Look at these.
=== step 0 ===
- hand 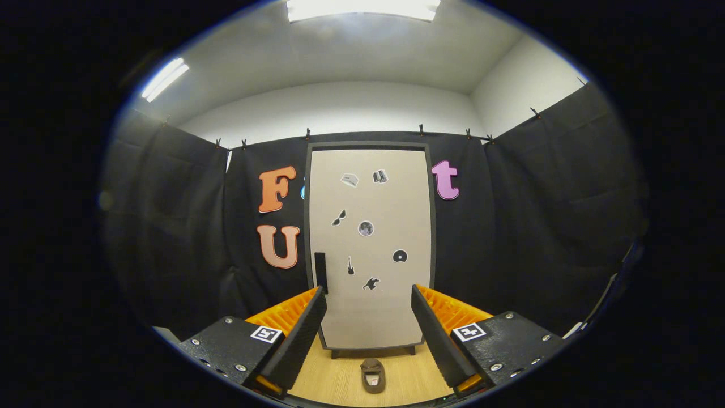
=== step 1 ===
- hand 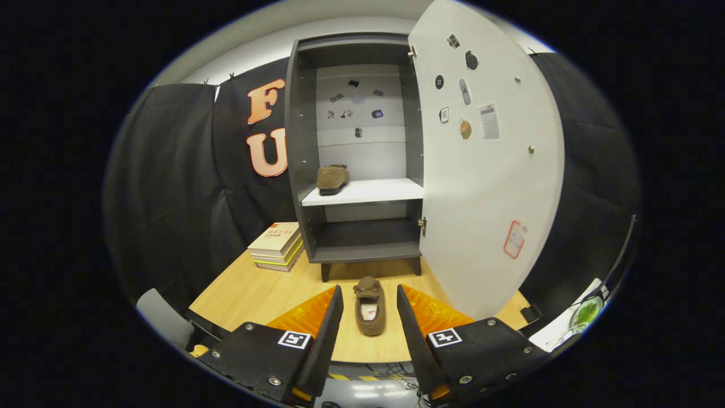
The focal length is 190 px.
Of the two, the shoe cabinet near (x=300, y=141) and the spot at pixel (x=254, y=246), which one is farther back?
The spot at pixel (x=254, y=246).
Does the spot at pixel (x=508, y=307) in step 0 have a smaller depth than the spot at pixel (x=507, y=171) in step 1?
No.
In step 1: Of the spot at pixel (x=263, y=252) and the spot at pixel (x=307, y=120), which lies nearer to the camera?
The spot at pixel (x=307, y=120).
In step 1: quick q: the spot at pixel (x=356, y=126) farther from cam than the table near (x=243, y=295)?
Yes.
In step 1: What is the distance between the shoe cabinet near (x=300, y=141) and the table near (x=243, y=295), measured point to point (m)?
0.590 m.
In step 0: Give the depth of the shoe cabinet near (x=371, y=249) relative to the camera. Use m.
0.484 m.
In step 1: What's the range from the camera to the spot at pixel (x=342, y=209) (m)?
0.741 m.
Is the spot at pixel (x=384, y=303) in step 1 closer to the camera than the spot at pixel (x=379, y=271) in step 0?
Yes.
